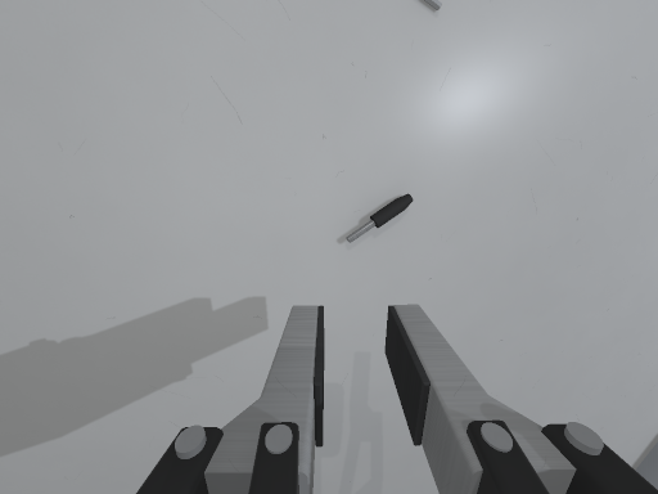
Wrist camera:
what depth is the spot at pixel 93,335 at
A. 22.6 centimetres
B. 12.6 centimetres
B
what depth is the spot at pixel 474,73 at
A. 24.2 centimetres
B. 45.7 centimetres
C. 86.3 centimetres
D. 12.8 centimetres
D
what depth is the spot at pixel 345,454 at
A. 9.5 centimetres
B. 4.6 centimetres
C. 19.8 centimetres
C
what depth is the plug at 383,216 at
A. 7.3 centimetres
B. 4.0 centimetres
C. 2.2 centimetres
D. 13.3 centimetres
D
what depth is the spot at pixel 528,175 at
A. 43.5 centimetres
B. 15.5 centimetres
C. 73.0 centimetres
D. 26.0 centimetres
B
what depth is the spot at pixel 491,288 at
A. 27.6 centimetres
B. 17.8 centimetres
B
